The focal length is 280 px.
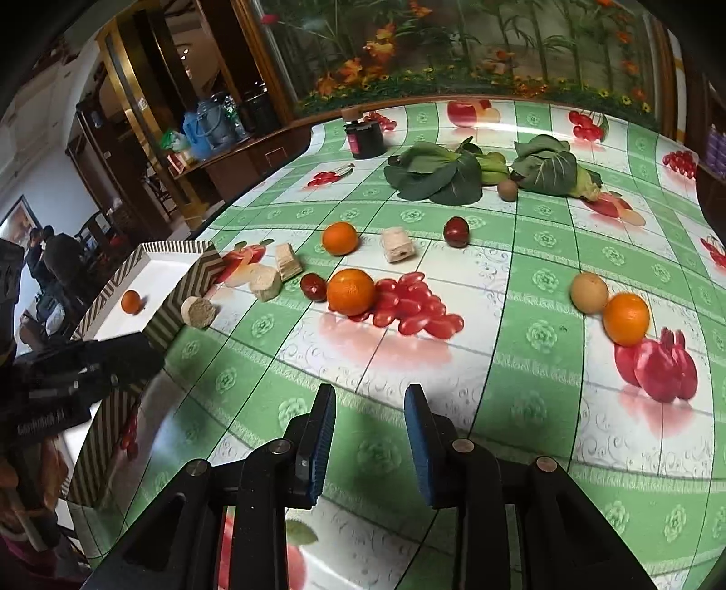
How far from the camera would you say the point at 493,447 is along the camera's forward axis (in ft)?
0.389

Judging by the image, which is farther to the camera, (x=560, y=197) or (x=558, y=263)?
(x=560, y=197)

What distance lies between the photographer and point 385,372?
16.1 centimetres

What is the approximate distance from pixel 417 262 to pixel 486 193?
0.443ft

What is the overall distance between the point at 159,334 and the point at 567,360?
1.078 feet

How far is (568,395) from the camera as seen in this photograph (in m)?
0.120

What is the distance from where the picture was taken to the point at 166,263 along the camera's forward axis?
13.24 inches

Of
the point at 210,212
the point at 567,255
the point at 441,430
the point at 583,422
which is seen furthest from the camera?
the point at 210,212

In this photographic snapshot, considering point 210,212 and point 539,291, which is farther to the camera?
point 210,212

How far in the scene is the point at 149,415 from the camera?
0.600 feet

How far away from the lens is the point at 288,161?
0.501 metres

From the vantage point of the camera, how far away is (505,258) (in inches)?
7.50

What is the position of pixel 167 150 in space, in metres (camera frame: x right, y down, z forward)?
(-1.381, -1.205, 1.305)

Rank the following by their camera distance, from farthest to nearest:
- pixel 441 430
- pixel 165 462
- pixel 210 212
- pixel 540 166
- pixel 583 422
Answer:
pixel 210 212 > pixel 540 166 > pixel 165 462 > pixel 583 422 > pixel 441 430

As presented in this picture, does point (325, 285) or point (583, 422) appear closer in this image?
point (583, 422)

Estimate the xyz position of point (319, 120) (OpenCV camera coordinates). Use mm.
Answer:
(-219, -959, 1063)

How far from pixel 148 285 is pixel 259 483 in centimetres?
39.7

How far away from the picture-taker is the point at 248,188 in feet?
1.459

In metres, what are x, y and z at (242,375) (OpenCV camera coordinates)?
(-0.089, 0.038, 0.187)

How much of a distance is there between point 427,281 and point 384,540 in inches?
6.53

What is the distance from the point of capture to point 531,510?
0.172ft

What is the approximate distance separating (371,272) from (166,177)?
7.779ft

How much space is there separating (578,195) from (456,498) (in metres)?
0.317
